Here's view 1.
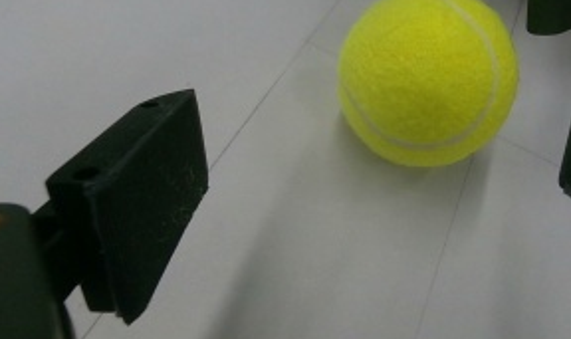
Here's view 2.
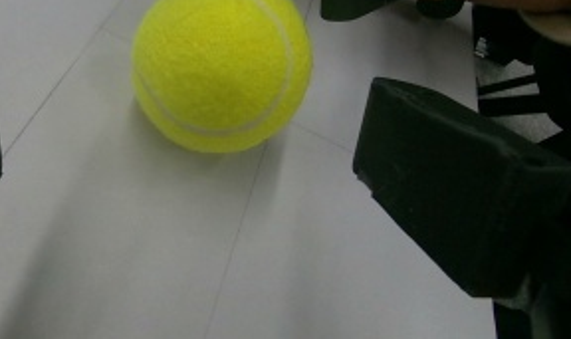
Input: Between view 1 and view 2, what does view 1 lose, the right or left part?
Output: Right
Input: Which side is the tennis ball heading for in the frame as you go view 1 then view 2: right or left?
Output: Left
